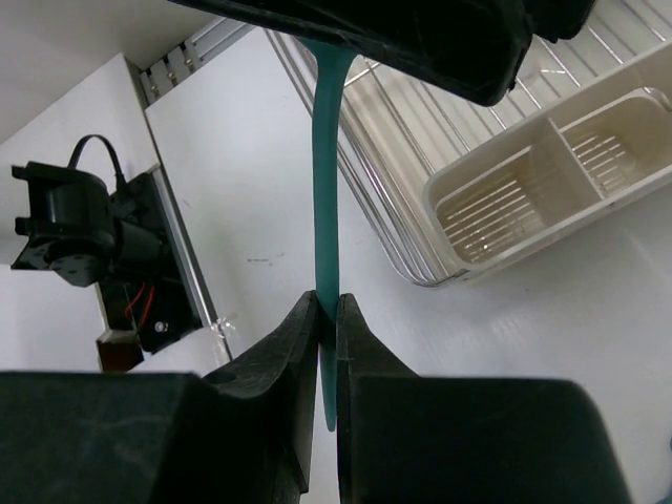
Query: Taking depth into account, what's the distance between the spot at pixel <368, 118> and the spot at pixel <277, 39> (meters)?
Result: 0.163
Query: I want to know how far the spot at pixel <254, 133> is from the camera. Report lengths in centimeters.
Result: 44.9
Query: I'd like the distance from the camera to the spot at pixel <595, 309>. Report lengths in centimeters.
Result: 30.6
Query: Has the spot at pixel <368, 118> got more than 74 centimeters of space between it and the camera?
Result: No
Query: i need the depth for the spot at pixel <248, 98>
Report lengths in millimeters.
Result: 464
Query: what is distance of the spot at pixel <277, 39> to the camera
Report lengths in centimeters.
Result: 45.6
